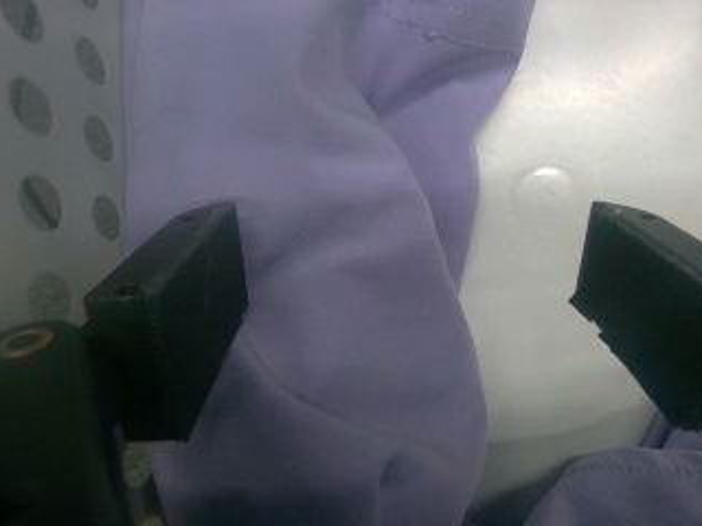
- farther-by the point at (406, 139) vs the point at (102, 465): 7.1 centimetres.
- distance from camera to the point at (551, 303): 13.5 centimetres.
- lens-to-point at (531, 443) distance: 13.4 centimetres.
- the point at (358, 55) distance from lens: 11.3 centimetres.
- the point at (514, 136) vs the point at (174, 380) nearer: The point at (174, 380).
